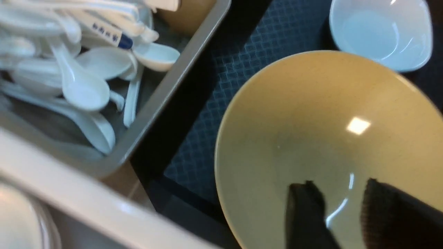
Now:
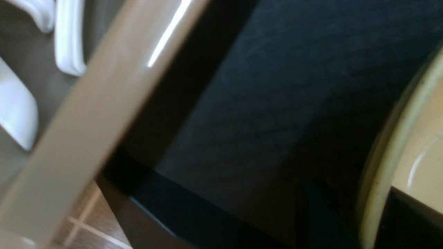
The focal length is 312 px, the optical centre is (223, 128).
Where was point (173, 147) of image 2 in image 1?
[174, 165]
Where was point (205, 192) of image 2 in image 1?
[189, 188]
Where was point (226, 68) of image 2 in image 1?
[197, 128]
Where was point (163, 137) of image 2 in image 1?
[169, 160]
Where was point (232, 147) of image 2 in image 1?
[202, 164]
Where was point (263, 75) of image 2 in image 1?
[214, 130]
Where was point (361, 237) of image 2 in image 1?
on the gripper
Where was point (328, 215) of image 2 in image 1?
on the gripper
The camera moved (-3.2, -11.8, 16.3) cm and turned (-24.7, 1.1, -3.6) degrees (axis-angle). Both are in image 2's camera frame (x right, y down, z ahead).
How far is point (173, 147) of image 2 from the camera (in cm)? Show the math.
In image 1: (174, 165)
Lens distortion: small
Corrected for the turn = (174, 165) rotated by (24.7, -1.1, 3.6) degrees = (167, 23)
Parallax in y = 23 - 147 = -124 px
Pixels from centre = 23 - 128 = -105 px
Depth = (focal length · move down - pixels from centre · move ahead) / parallax = (312 · (-11.8) - (-105) · 16.3) / (-124) = (-3681.6 - (-1711.5)) / (-124) = -1970.1 / (-124) = 15.9 cm
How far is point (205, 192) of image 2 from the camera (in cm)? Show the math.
In image 1: (189, 188)
Lens distortion: small
Corrected for the turn = (189, 188) rotated by (24.7, -1.1, 3.6) degrees = (183, 49)
Parallax in y = 49 - 192 = -143 px
Pixels from centre = 49 - 128 = -79 px
Depth = (focal length · move down - pixels from centre · move ahead) / parallax = (312 · (-11.8) - (-79) · 16.3) / (-143) = (-3681.6 - (-1287.7)) / (-143) = -2393.9 / (-143) = 16.7 cm
